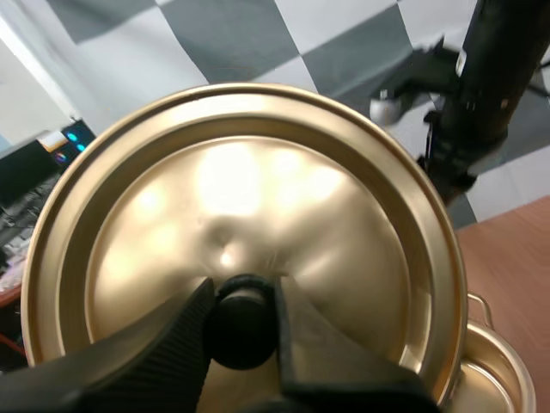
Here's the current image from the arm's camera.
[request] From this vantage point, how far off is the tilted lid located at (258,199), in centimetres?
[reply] Roughly 14.4 cm.
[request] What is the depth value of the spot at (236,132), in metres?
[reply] Roughly 0.148 m from the viewpoint.
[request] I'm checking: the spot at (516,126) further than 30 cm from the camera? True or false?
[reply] true
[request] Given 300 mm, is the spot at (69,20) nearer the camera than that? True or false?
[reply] false
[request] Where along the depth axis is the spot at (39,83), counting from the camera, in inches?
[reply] 149.0 in, roughly.
